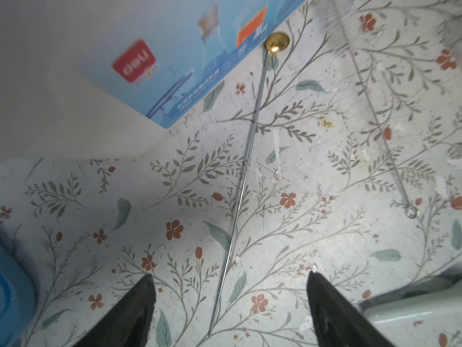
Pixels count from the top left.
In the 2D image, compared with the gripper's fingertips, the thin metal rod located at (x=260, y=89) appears higher.
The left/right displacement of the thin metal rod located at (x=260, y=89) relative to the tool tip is 3 centimeters to the right.
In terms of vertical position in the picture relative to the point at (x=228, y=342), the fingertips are further up.
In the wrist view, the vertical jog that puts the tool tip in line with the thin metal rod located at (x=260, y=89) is 7 centimeters up.
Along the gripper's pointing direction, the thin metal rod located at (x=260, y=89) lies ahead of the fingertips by 13 centimeters.
